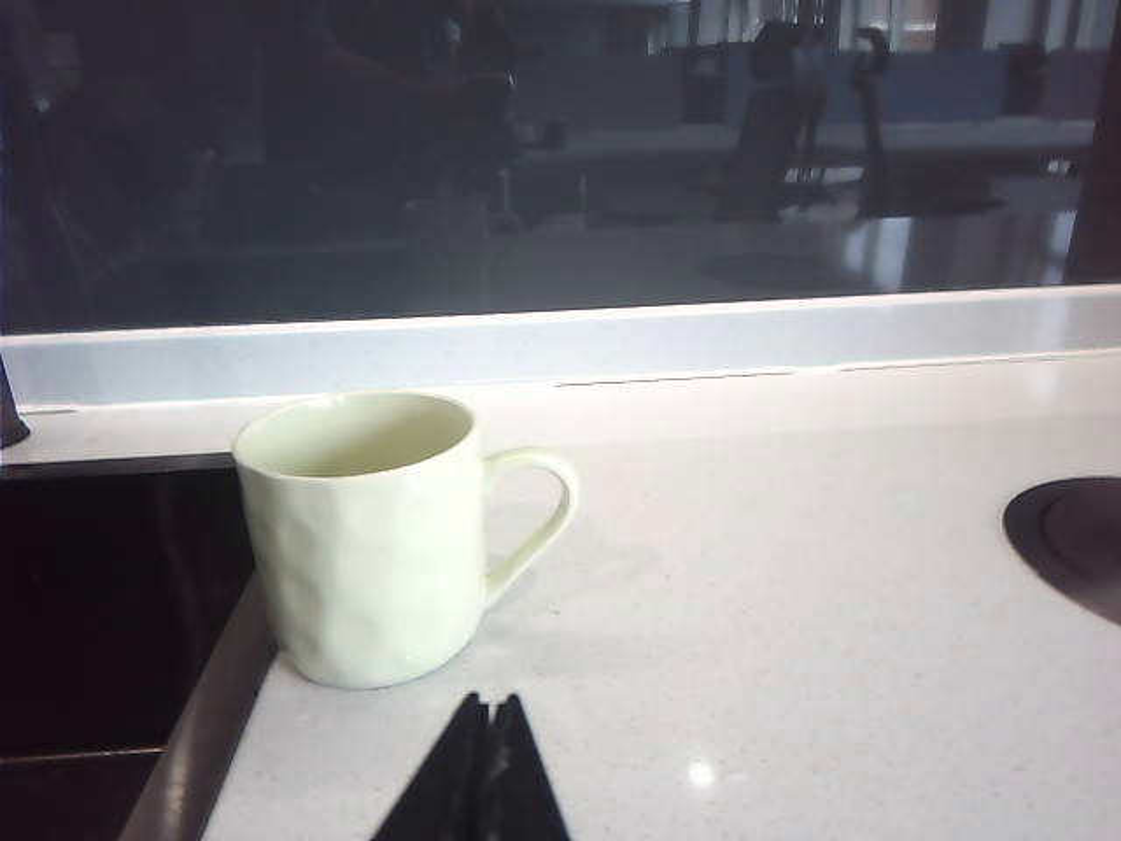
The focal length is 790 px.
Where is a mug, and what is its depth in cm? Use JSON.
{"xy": [363, 486], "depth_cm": 26.3}
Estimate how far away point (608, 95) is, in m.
0.571
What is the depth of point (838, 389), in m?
0.600
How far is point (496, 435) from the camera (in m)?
0.531
